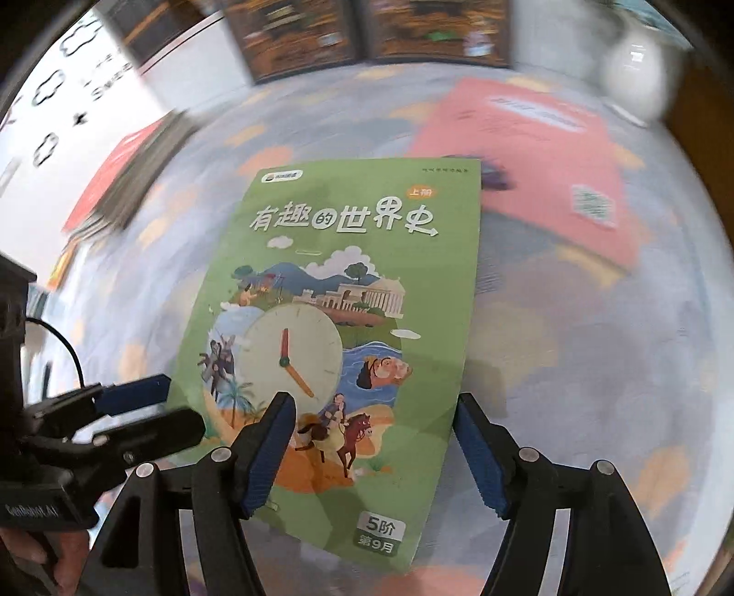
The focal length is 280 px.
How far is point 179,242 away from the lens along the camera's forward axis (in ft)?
0.633

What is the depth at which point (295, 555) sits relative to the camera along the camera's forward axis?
10.1 cm

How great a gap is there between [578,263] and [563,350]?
0.052 metres

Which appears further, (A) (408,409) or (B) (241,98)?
(B) (241,98)

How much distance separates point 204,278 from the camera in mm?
167

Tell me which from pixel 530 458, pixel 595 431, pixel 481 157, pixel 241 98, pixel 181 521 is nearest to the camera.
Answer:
pixel 530 458

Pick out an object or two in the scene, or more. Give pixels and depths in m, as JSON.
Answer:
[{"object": "pink book", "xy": [541, 151], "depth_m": 0.152}]

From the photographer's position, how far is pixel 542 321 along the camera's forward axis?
11.7 centimetres

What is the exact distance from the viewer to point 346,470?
0.109 metres

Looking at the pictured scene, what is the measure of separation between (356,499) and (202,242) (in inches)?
7.90

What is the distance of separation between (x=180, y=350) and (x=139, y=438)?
0.090 meters

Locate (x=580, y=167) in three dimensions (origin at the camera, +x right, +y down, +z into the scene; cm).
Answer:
(15.4, -11.6, 14.1)

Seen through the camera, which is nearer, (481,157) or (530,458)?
(530,458)

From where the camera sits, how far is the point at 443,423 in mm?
106

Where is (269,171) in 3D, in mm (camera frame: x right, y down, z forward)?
(-80, -122, 191)

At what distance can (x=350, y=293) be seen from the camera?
0.134 meters

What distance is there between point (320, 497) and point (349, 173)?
0.183 meters

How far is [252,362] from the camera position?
0.444 ft
